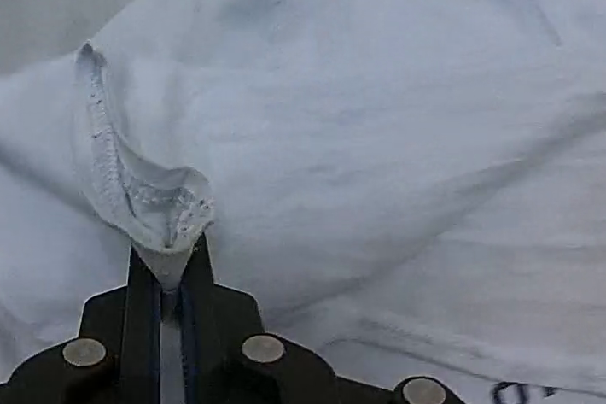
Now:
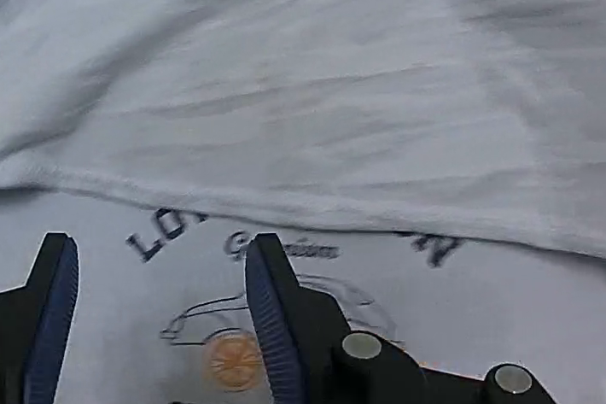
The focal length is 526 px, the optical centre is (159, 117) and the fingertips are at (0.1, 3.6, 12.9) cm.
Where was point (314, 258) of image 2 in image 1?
out of view
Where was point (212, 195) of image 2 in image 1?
[577, 367]
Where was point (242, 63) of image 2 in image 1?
out of view
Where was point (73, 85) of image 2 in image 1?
[446, 191]
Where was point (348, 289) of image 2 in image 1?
out of view
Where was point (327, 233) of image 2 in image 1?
out of view
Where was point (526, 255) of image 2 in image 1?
out of view
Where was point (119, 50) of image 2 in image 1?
[519, 151]
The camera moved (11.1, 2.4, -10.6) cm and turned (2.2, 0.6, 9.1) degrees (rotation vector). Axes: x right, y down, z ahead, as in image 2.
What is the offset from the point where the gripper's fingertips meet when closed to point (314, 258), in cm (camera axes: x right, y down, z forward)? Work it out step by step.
Same point in image 1: out of view, so can't triangulate
Depth by eye ≈ 19.4 cm
Right of the camera ≈ 6.1 cm
Down from the camera ≈ 5.5 cm
From the fingertips = (right, down, depth) - fingertips = (6.1, 5.5, 19.4) - (0.1, 3.6, 12.9) = (6.0, 1.9, 6.5) cm
Would the fingertips close on that exact spot? no
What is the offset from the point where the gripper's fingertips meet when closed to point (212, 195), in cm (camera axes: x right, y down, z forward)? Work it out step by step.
Same point in image 1: (577, 367)
Lens distortion: too large to triangulate
Depth by eye ≈ 21.5 cm
Right of the camera = (x - centre x) · depth / focal length = (212 - 159) · 21.5 / 526 = 2.2 cm
Down from the camera = (y - centre y) · depth / focal length = (195 - 117) · 21.5 / 526 = 3.2 cm
From the fingertips = (right, down, depth) - fingertips = (2.2, 3.2, 21.5) - (0.1, 3.6, 12.9) = (2.1, -0.4, 8.6) cm
Would the fingertips close on that exact spot? no
